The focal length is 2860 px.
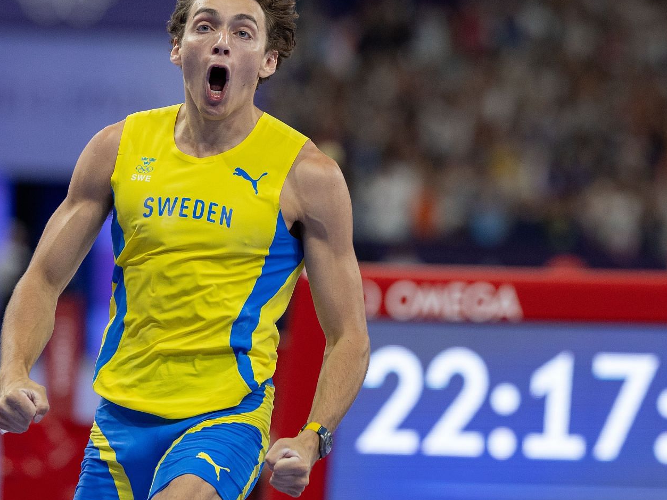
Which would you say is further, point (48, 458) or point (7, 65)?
point (7, 65)

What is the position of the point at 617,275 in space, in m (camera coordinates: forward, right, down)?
(12.28, 1.22, 0.11)

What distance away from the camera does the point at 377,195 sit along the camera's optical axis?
37716 millimetres

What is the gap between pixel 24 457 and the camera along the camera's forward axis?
15.4m

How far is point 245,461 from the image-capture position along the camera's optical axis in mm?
7322

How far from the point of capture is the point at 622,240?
1448 inches

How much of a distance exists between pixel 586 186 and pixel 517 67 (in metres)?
4.57

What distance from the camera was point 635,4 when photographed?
45.7 meters

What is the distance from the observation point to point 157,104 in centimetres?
4372

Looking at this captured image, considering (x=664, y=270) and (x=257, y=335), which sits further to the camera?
(x=664, y=270)

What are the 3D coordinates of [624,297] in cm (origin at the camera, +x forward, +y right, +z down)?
(1209, 123, 20)

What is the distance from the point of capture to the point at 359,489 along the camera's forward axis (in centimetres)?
1201

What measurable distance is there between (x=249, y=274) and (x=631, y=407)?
4827mm

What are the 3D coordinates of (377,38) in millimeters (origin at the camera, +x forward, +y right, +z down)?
(43552, 665, -3230)

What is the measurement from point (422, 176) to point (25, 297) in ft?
101

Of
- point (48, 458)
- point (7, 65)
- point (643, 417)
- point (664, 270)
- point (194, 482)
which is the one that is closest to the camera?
point (194, 482)

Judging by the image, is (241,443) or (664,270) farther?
(664,270)

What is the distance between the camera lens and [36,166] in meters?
43.0

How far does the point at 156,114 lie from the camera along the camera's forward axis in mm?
7859

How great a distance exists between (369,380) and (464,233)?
2517 cm

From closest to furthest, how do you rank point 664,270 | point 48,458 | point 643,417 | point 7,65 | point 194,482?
point 194,482, point 643,417, point 48,458, point 664,270, point 7,65

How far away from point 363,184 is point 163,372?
31.1 m

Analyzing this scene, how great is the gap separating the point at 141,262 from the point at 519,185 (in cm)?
3136
